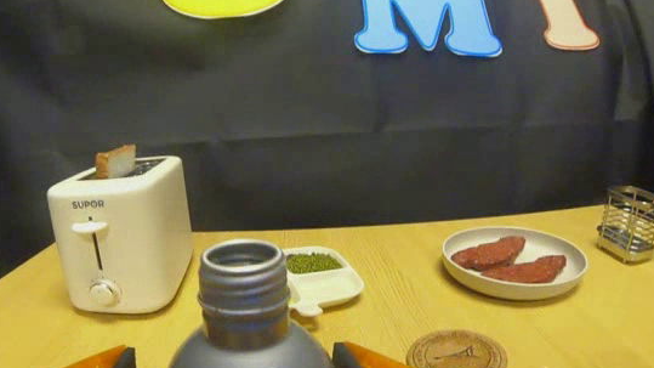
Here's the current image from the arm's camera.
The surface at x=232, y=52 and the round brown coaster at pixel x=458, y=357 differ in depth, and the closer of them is the round brown coaster at pixel x=458, y=357.
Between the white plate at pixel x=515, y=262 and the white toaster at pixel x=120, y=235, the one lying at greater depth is the white plate.
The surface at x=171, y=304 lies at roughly 38 cm from the camera.
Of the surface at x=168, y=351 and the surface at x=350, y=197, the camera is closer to the surface at x=168, y=351.
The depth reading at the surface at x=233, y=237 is 65 cm.
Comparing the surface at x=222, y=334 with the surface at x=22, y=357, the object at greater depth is the surface at x=22, y=357.
